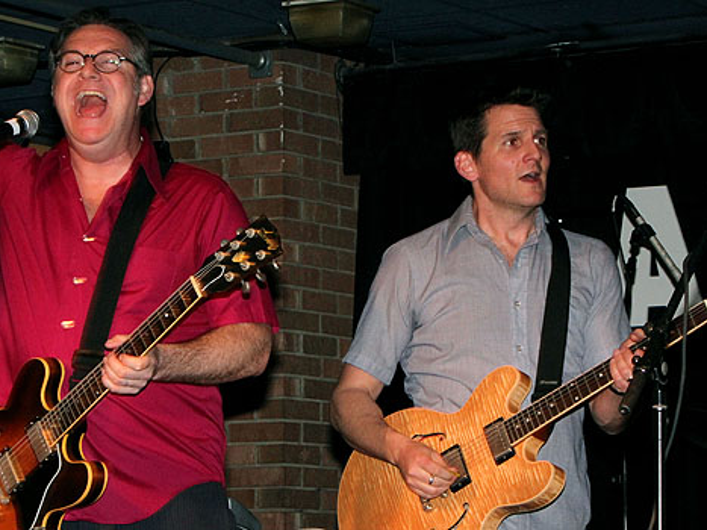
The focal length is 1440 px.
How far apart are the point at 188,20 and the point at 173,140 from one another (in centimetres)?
89

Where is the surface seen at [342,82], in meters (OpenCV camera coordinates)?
(-0.06, -1.00, 7.89)

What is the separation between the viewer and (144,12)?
7.07 meters

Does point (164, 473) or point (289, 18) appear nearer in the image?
point (164, 473)

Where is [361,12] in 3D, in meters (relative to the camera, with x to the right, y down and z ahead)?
(0.04, -1.20, 6.87)

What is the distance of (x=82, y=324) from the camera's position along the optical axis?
371cm

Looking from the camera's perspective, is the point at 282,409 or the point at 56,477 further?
the point at 282,409

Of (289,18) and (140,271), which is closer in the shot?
(140,271)

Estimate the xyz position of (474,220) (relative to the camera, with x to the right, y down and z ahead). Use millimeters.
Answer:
(407, -150, 4854)

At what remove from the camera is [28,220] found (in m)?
3.88

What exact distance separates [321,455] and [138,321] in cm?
409

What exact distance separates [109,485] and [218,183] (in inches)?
34.0

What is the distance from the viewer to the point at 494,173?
478cm

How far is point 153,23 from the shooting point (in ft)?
23.9

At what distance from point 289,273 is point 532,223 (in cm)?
303

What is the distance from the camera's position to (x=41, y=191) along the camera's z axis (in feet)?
12.8

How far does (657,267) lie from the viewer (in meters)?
7.34

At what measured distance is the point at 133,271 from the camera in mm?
3721

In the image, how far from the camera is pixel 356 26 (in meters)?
6.87

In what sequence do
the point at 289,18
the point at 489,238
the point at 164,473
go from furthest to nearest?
the point at 289,18 > the point at 489,238 > the point at 164,473

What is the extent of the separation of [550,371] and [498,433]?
247 millimetres

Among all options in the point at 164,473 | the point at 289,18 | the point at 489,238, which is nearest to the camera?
the point at 164,473

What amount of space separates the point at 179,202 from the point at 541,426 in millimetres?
1324
